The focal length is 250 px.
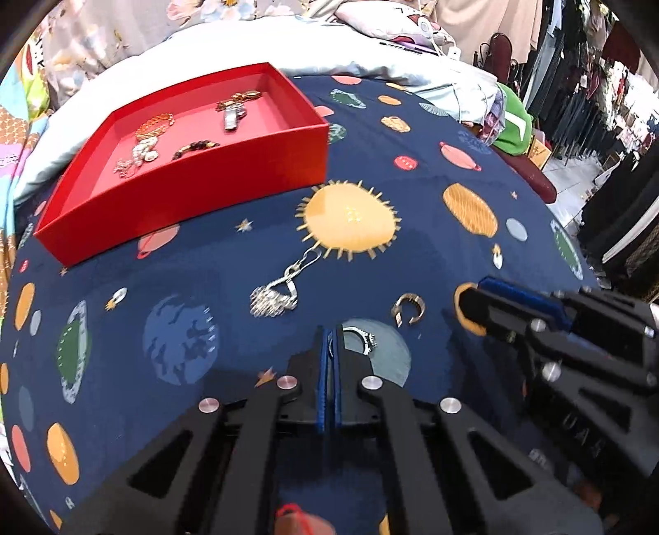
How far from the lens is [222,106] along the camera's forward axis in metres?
0.26

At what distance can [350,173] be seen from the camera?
0.19 m

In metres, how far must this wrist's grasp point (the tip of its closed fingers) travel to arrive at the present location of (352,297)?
0.02

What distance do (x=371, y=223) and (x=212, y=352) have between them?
12.6 cm

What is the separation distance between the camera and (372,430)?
0.216ft

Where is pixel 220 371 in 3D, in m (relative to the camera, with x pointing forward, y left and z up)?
(0.113, 0.056, -0.053)

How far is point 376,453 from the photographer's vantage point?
0.10 metres

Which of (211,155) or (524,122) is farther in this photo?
(524,122)

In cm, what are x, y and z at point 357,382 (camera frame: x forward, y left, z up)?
(8.1, -1.0, -4.0)

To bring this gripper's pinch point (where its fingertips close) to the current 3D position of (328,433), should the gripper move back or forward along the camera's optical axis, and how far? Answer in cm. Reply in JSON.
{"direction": "back", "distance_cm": 2.8}

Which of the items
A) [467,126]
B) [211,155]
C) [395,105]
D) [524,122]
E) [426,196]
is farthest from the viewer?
[524,122]

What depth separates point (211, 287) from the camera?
0.14 m

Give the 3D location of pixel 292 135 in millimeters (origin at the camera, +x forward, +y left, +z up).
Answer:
(137, 22, 79)

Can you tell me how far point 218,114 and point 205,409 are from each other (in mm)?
317

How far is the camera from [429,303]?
0.460 ft

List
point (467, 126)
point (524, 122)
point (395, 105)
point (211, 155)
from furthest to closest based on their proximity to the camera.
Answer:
point (524, 122), point (467, 126), point (395, 105), point (211, 155)

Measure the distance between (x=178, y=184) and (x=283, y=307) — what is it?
0.10 m

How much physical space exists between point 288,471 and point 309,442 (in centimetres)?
1.9

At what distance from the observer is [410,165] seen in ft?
0.68

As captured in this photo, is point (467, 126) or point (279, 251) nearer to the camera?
point (279, 251)

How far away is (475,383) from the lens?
4.55 inches

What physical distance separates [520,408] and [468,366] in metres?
0.05

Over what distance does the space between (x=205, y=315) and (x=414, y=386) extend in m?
0.12

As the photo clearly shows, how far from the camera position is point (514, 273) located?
6.15 inches

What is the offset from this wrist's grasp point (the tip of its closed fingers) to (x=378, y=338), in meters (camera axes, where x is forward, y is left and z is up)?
(-0.002, -0.026, -0.002)

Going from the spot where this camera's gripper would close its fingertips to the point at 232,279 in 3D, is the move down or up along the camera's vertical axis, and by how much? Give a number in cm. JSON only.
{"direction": "up", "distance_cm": 2.8}

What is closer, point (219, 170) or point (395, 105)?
point (219, 170)
